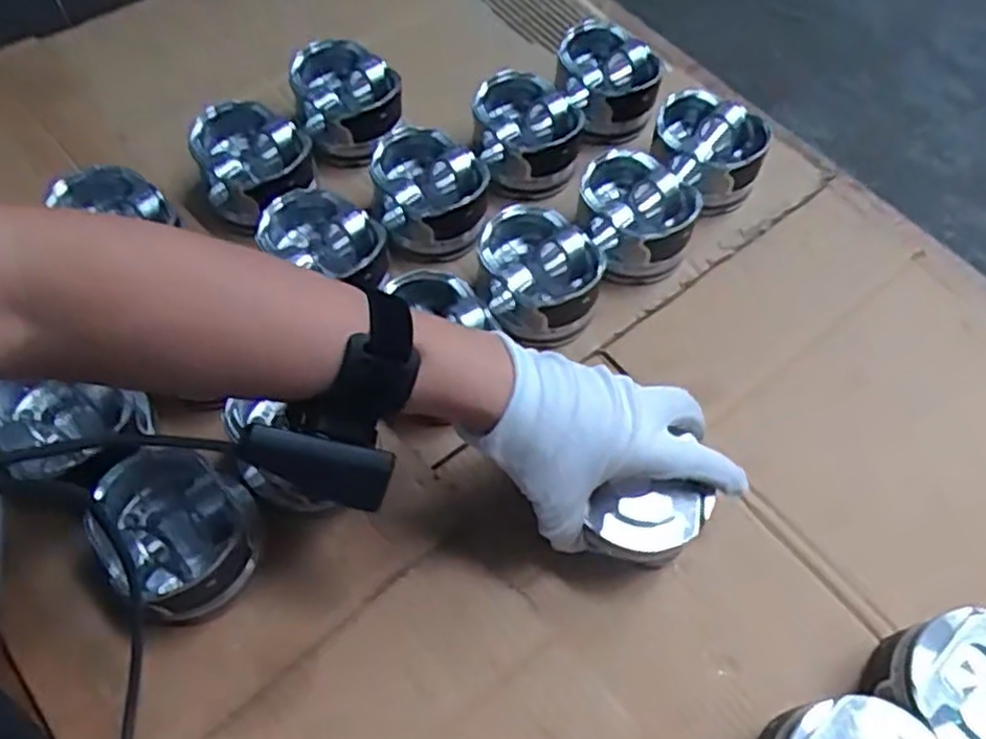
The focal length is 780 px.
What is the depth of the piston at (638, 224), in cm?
57.1
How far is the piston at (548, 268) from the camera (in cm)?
53.4
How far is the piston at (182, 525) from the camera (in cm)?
43.2
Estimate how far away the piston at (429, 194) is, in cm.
56.5
